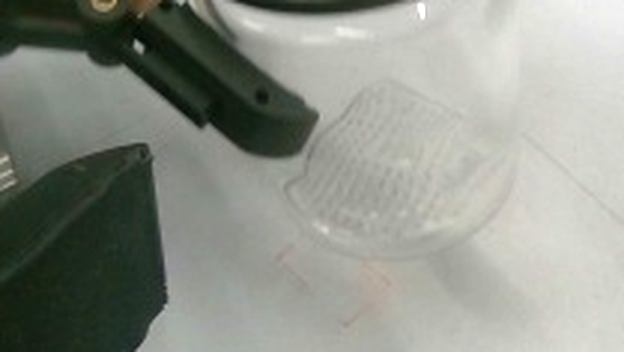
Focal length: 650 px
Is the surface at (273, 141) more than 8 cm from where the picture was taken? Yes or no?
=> yes
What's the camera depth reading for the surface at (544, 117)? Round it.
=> Approximately 28 cm.
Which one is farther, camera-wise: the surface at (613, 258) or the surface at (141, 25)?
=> The surface at (613, 258) is more distant.
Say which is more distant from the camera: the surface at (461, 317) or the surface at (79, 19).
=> The surface at (461, 317) is the more distant one.
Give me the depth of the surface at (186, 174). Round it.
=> It's roughly 31 cm from the lens.
